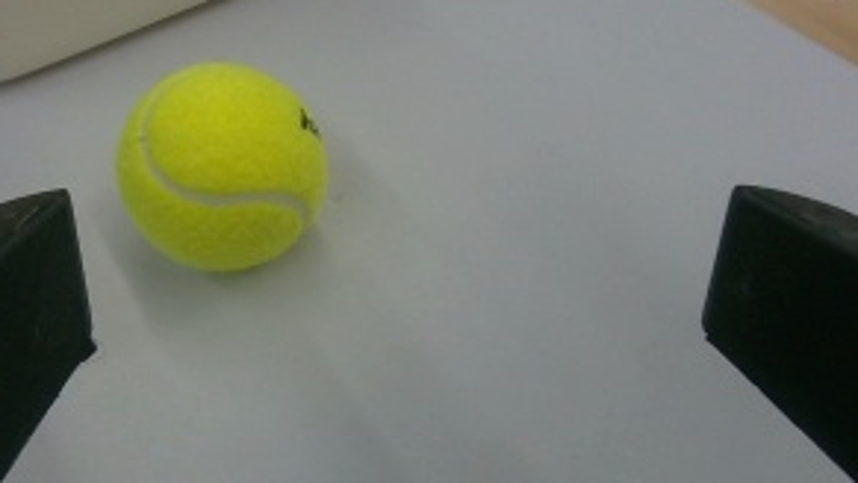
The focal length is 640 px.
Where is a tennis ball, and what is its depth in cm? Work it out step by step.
Location: (222, 172)
Edges: (119, 166), (325, 166)
Span in the image = 325 - 119 = 206 px
Real span ≈ 6.2 cm
Depth = focal length · real span / span in the image = 640 · 6.2 / 206 = 19.3 cm
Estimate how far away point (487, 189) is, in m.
0.250
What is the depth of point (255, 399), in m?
0.198
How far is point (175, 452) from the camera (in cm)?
18.7
